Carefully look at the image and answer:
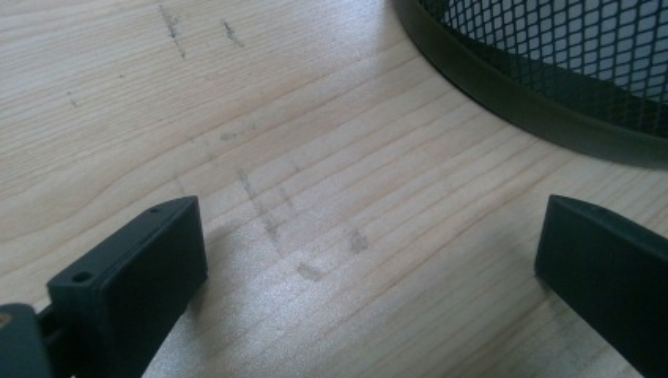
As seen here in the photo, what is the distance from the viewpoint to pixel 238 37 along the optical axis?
156 millimetres

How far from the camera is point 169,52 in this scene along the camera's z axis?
15.1 cm

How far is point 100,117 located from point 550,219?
0.532 ft

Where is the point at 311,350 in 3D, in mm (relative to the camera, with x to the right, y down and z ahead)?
(-6, 48, 101)

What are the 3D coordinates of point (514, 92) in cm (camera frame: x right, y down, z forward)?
(6.8, -3.6, 12.7)

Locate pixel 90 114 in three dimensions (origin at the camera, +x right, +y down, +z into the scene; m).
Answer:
(-0.098, -0.030, 0.137)

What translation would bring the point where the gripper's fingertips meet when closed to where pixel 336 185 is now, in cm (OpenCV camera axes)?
(-0.9, -0.8, 1.3)

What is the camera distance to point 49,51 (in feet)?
0.491

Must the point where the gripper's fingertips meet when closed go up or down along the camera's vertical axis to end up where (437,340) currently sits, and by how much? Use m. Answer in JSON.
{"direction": "down", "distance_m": 0.039}

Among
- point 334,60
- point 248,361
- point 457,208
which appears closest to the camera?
point 248,361

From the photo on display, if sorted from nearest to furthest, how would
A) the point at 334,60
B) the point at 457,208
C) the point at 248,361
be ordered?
1. the point at 248,361
2. the point at 457,208
3. the point at 334,60

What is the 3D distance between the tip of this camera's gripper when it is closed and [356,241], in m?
0.012

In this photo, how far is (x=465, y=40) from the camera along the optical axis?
5.60 inches

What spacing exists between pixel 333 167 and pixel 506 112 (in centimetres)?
7.3

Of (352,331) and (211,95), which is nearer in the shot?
(352,331)

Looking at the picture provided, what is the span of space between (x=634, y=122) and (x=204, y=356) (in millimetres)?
164

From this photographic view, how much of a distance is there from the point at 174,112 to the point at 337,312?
101 millimetres

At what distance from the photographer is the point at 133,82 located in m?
0.144

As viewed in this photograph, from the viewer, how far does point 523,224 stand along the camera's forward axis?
0.390 ft

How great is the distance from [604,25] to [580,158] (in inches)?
1.84

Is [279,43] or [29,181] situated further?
[279,43]

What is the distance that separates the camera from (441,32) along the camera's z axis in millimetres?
138

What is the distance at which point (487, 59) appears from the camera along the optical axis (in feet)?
0.450

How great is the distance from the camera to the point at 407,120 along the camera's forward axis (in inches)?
5.45

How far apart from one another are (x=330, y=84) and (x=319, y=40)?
0.026 meters

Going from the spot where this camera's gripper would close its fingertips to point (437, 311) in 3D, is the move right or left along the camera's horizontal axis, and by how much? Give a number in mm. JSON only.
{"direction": "right", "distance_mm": 22}

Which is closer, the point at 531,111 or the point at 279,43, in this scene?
the point at 531,111
